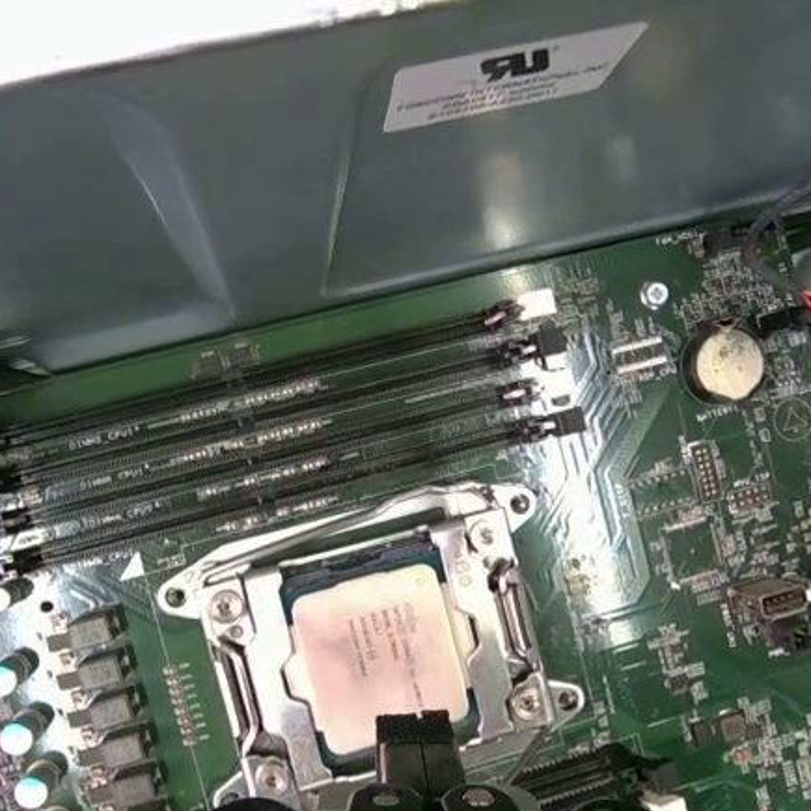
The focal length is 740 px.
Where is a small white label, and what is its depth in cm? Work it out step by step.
Location: (545, 69)
Edge pixels: (390, 102), (625, 53)
Size in pixels = √((625 − 390)² + (102 − 53)²) = 240 px
Real size ≈ 3.0 cm
Depth = focal length × real size ÷ size in pixels = 740 × 3.0 ÷ 240 = 9.2 cm
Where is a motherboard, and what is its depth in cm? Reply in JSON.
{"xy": [101, 604], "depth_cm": 18.9}
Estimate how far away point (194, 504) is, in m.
0.191
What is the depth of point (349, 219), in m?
0.131
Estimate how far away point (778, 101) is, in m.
0.125
